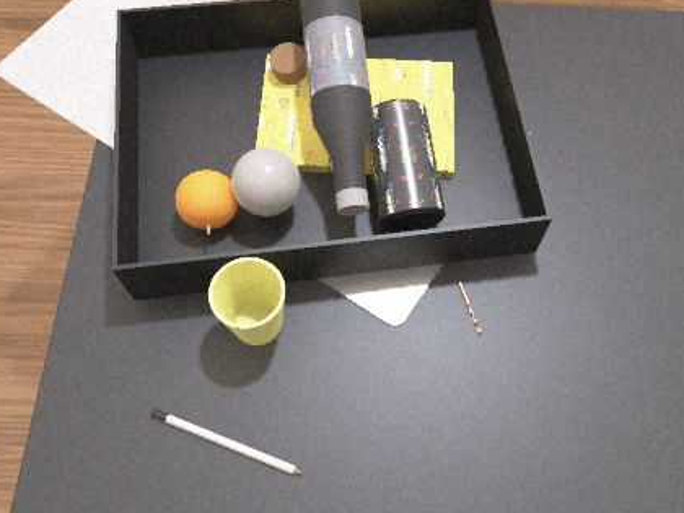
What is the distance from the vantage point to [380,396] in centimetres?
70.3

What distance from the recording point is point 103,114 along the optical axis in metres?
0.836

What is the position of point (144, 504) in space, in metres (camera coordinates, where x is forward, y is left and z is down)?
(0.671, 0.169, 0.213)

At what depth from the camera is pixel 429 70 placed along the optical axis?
83.4 cm

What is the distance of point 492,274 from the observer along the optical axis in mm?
751

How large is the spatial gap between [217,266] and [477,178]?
289mm

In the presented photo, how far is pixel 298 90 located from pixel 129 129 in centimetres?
18.2

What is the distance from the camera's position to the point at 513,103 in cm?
75.5

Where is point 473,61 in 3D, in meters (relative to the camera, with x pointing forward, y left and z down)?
(0.855, -0.152, -0.226)

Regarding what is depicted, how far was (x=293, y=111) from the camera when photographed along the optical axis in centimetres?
81.4

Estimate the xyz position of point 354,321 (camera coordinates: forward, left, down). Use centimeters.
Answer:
(73.4, -1.2, 6.3)

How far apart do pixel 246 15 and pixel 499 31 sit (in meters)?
0.274

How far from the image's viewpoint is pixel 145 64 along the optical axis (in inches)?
33.87

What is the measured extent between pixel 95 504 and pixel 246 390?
157mm

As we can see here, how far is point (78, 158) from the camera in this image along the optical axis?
162.0 centimetres

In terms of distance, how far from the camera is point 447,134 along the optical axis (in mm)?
799
